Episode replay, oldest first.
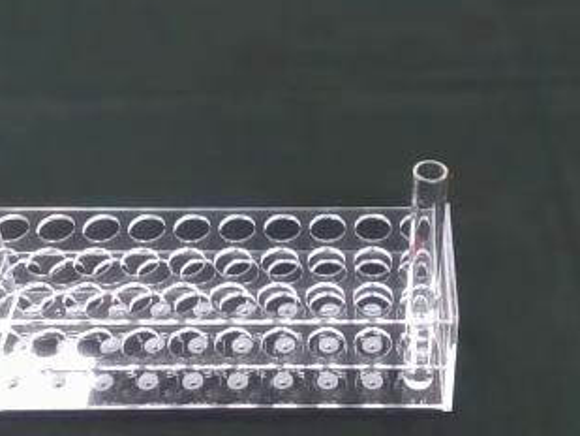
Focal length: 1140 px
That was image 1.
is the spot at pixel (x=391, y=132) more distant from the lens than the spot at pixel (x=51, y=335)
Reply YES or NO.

YES

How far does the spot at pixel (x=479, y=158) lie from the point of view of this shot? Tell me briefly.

About 74.0 cm.

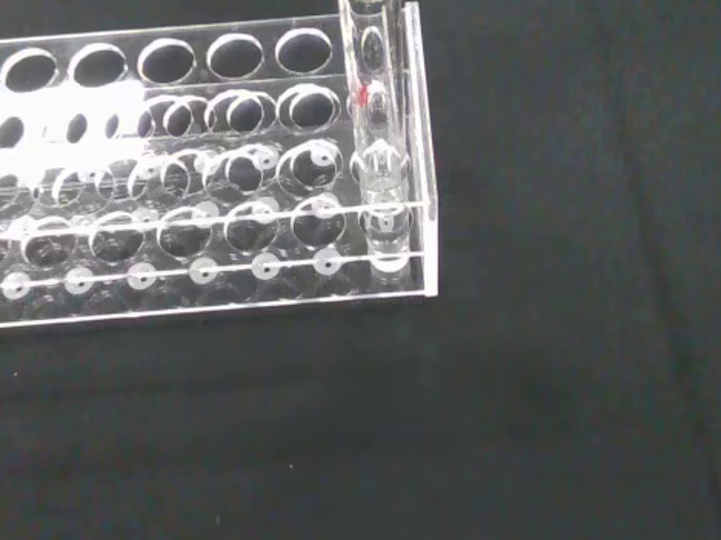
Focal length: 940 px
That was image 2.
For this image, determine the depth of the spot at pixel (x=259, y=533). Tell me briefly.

About 32.2 cm from the camera.

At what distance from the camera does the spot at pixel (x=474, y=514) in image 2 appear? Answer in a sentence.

Its depth is about 31.9 cm.

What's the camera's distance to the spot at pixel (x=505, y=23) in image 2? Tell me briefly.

About 41.1 cm from the camera.

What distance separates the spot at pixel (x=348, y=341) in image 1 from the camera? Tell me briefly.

Looks like 58.6 cm.

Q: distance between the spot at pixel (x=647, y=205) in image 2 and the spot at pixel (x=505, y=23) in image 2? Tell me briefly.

About 10.7 cm, straight-line.

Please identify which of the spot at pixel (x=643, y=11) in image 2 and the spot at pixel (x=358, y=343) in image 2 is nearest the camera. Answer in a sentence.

The spot at pixel (x=358, y=343) in image 2 is closest.

